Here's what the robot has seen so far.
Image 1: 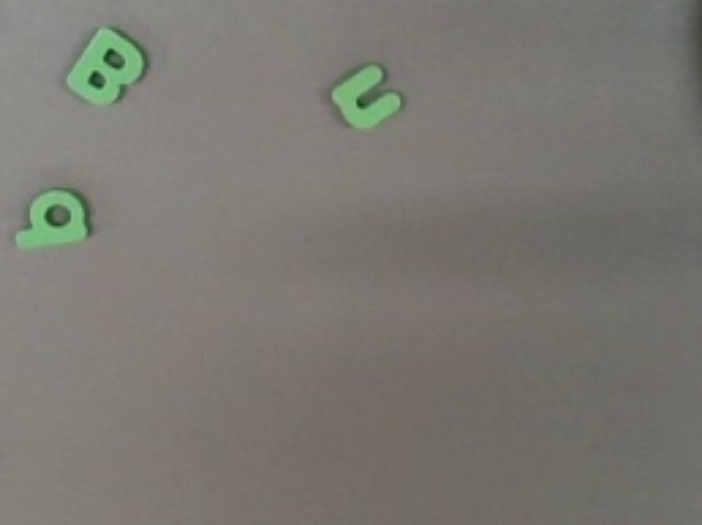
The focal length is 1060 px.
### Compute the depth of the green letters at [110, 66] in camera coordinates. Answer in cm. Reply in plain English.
The camera sees the green letters at [110, 66] at a depth of 45.1 centimetres.

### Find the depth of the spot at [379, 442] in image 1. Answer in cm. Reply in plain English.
The spot at [379, 442] in image 1 has a depth from the camera of 51.4 centimetres.

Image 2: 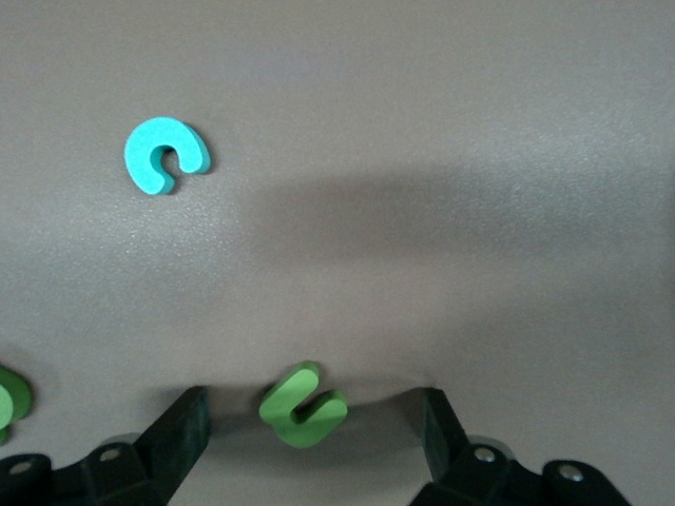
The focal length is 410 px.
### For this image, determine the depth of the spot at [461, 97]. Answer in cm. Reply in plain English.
The camera sees the spot at [461, 97] at a depth of 13.7 centimetres.

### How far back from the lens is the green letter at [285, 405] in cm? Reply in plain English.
The distance from the camera to the green letter at [285, 405] is 14.0 centimetres.

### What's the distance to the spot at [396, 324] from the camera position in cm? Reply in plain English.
By my estimate, the spot at [396, 324] is 14.4 centimetres from the camera.

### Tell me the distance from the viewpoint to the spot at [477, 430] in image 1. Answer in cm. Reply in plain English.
In camera coordinates, the spot at [477, 430] in image 1 has a depth of 51.7 centimetres.

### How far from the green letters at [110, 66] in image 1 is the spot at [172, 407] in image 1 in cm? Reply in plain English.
As the crow flies, the spot at [172, 407] in image 1 to the green letters at [110, 66] in image 1 is 16.2 centimetres.

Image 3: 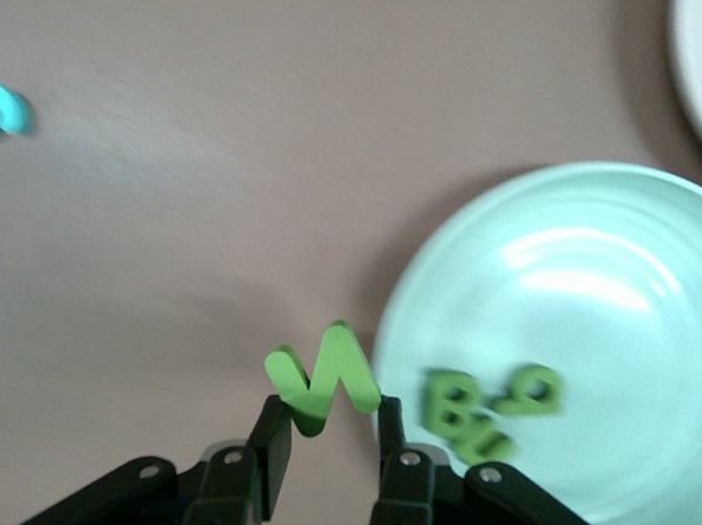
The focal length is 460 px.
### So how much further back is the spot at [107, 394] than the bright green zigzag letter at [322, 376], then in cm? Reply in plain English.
From the camera, the spot at [107, 394] is more distant than the bright green zigzag letter at [322, 376] by 7.7 centimetres.

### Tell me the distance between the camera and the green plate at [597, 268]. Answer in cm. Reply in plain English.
In camera coordinates, the green plate at [597, 268] has a depth of 22.1 centimetres.

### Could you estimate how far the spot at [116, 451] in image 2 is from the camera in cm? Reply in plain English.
The distance between the camera and the spot at [116, 451] in image 2 comes out to 10.7 centimetres.

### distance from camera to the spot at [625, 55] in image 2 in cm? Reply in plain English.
Relative to the camera, the spot at [625, 55] in image 2 sits at a depth of 13.7 centimetres.

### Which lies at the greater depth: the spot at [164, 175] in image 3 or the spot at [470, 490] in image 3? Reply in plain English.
Of the spot at [164, 175] in image 3 and the spot at [470, 490] in image 3, the one farther from the camera is the spot at [164, 175] in image 3.

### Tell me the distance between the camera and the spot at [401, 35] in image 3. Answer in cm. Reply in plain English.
Looking through the camera, the spot at [401, 35] in image 3 is about 21.2 centimetres away.

